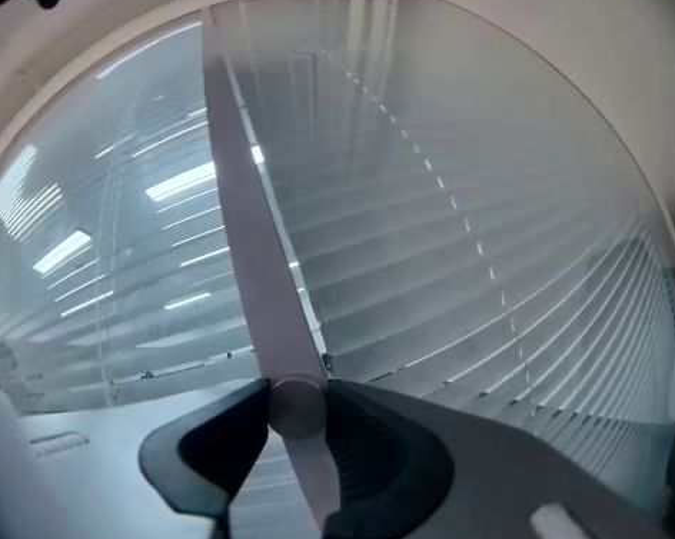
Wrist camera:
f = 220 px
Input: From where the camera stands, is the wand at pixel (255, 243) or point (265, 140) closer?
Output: the wand at pixel (255, 243)
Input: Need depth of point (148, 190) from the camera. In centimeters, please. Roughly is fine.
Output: 17 centimeters
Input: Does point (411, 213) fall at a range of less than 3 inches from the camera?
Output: no
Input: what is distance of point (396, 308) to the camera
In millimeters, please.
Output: 155 millimeters
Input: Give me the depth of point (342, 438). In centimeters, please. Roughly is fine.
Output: 8 centimeters
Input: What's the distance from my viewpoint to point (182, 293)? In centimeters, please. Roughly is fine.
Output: 14 centimeters
